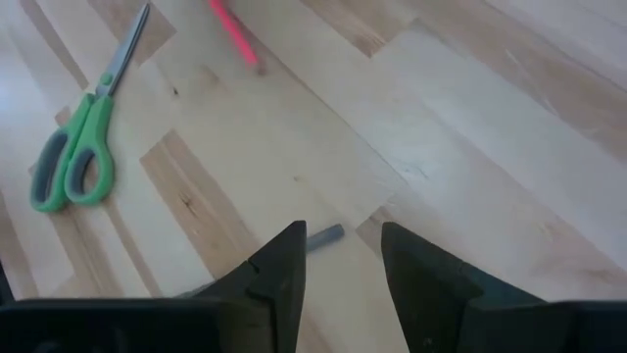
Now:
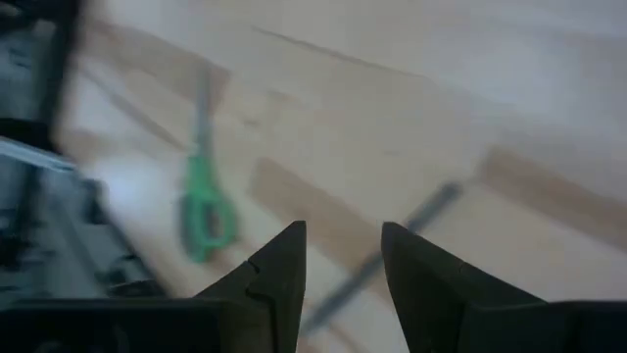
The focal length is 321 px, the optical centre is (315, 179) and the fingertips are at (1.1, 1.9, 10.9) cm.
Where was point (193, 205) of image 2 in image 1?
[71, 147]
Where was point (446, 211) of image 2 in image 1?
[327, 249]
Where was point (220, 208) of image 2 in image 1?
[103, 163]
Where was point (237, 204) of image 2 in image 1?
[124, 166]
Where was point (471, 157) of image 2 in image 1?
[364, 209]
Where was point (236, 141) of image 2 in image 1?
[150, 101]
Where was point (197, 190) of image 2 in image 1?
[84, 134]
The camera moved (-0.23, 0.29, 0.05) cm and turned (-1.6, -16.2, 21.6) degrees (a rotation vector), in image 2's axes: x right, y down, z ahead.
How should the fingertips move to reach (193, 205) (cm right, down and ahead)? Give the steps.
Match in image 1: (71, 147)
Lens distortion: small
Without the rotation = (71, 147) rotated by (1.6, 16.2, -21.6) degrees = (193, 207)
Disparity in y = 207 - 205 = 2 px, too small to triangulate
Depth by eye ≈ 30.3 cm
Right of the camera = (x - centre x) × depth / focal length = (193 - 315) × 30.3 / 321 = -11.5 cm
Down from the camera = (y - centre y) × depth / focal length = (205 - 179) × 30.3 / 321 = 2.5 cm
Offset = (right, down, depth) - fingertips = (-11.5, 2.5, 30.3) - (1.1, 1.9, 10.9) = (-12.6, 0.6, 19.4) cm
Between the fingers? no
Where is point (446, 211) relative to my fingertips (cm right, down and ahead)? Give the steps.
Match in image 1: (327, 249)
Lens distortion: small
Without the rotation = (327, 249) rotated by (1.6, 16.2, -21.6) degrees = (444, 216)
Disparity in y = 216 - 211 = 5 px, too small to triangulate
Depth by eye ≈ 18.5 cm
Right of the camera = (x - centre x) × depth / focal length = (446 - 315) × 18.5 / 321 = 7.5 cm
Down from the camera = (y - centre y) × depth / focal length = (211 - 179) × 18.5 / 321 = 1.8 cm
Offset = (right, down, depth) - fingertips = (7.5, 1.8, 18.5) - (1.1, 1.9, 10.9) = (6.4, -0.1, 7.6) cm
Between the fingers? no
